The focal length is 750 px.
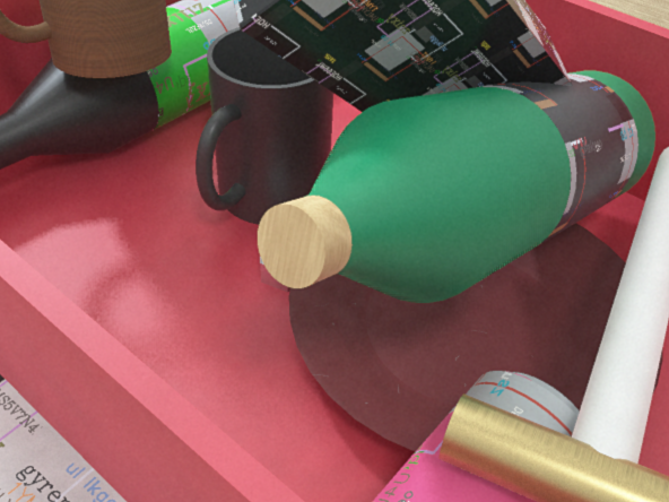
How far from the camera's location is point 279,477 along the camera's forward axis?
37.0cm

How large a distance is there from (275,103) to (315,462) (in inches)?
7.97

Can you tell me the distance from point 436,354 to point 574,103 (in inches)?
6.07

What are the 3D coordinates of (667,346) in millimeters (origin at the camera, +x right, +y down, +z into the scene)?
(195, 56, 441)

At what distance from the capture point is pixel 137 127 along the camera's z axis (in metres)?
0.529

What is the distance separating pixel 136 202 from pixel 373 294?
180 millimetres

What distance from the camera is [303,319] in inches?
16.51

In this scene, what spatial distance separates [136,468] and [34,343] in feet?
0.227

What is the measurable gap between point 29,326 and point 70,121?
0.225 m

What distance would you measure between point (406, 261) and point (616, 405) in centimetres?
9.8

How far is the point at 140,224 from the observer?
0.498 metres

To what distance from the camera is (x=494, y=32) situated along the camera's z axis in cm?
35.1

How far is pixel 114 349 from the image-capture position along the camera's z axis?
27.7cm

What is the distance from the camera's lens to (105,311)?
1.453ft

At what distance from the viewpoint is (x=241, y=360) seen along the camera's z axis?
42.1cm

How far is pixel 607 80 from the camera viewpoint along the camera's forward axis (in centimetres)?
45.8

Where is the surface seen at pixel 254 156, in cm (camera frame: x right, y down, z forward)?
(-4.9, -5.8, 46.3)

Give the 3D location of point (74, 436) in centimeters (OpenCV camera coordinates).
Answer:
(-12.7, 9.1, 36.6)
